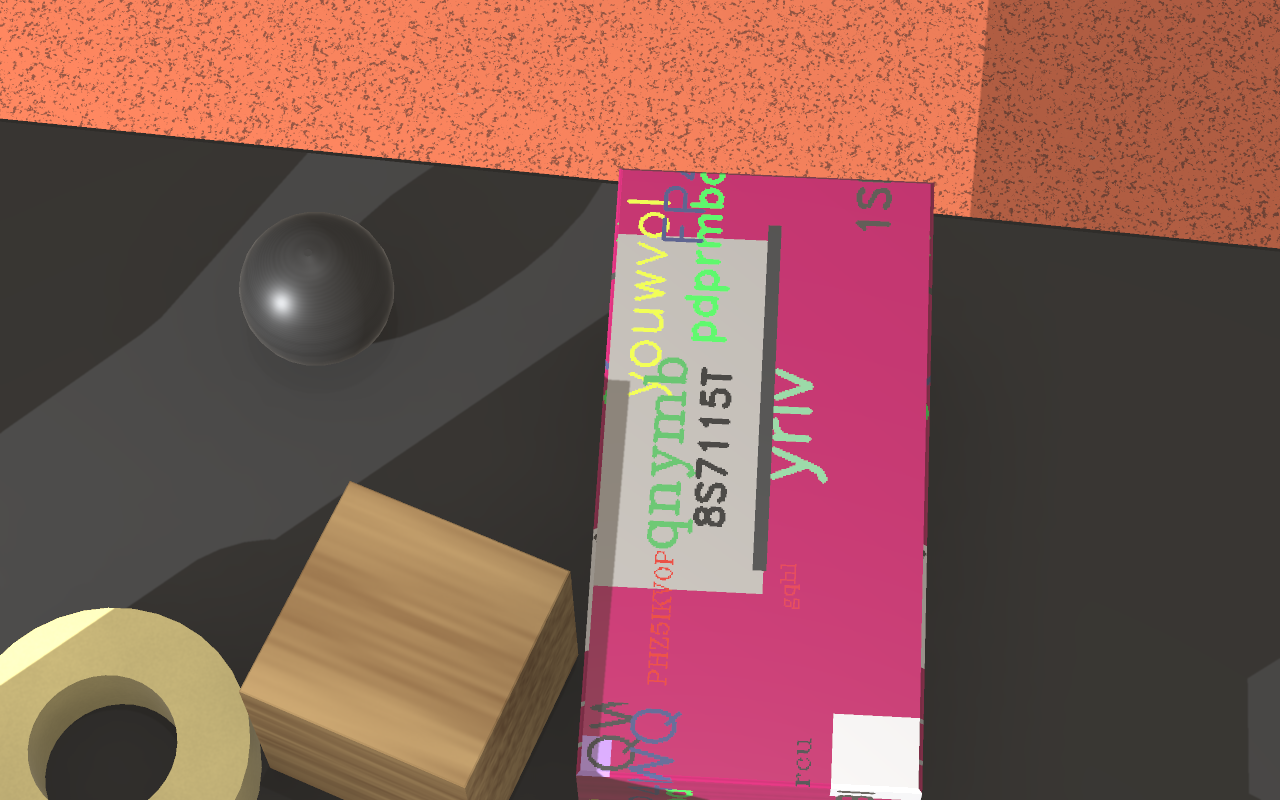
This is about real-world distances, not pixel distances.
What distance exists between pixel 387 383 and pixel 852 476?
0.457 feet

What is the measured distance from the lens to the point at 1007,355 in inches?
27.01

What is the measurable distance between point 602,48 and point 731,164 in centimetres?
10.5

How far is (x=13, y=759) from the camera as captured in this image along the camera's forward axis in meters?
0.63

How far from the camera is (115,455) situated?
2.225 feet

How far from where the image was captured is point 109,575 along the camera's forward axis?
66.6 cm

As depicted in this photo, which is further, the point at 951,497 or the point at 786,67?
the point at 786,67

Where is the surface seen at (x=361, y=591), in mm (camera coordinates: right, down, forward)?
(-58, 40, 609)

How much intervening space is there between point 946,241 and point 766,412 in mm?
118

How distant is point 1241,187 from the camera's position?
5.357 feet

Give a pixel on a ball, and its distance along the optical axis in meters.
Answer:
(316, 288), 0.658 meters

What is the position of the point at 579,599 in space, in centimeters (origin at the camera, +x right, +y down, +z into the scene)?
(-1.4, 4.5, 66.2)

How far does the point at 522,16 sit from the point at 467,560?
1.10m

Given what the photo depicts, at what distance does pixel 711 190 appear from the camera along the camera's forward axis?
620 mm

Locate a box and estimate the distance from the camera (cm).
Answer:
(761,492), 59.1 cm

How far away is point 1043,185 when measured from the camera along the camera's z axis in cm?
163.5

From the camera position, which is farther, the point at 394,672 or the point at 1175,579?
the point at 1175,579

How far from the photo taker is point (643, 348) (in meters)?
0.60

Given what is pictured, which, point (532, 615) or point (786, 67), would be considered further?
point (786, 67)
